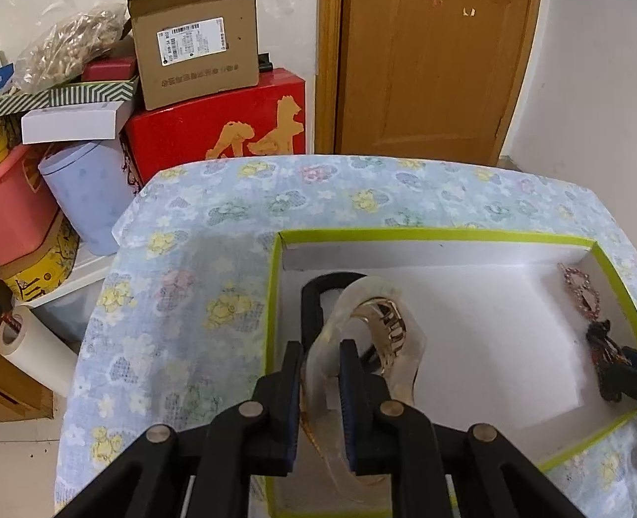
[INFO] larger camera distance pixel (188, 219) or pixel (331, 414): pixel (188, 219)
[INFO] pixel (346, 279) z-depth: 18.2 centimetres
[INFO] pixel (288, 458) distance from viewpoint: 6.2 centimetres
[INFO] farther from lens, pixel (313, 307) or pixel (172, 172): pixel (172, 172)
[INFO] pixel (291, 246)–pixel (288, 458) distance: 13.5 centimetres
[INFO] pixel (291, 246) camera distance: 18.5 centimetres
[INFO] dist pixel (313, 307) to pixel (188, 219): 14.3 centimetres
